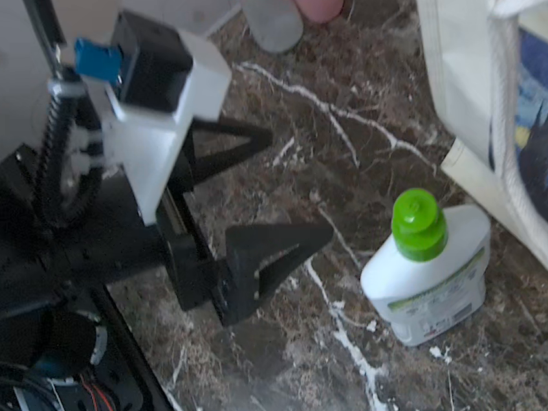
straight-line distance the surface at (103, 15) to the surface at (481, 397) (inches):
24.6
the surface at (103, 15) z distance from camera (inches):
25.7
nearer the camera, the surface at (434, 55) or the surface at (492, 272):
surface at (434, 55)
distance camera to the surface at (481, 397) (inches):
12.7
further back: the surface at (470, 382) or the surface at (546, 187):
surface at (470, 382)
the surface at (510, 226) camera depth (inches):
14.4
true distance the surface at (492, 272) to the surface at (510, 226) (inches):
1.7
